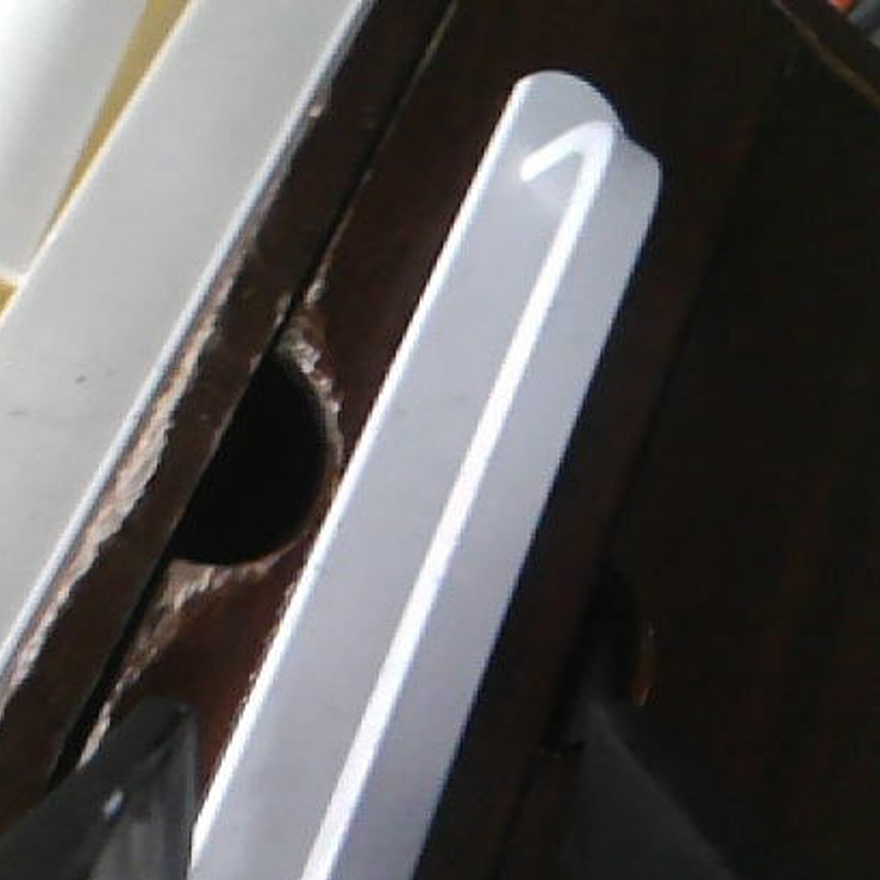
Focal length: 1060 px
- How far apart sideways are the gripper tips and the long white strip handle @ 429,560, and in what direction, in centimetres? Digits only. Count right as positive.
= +0.7
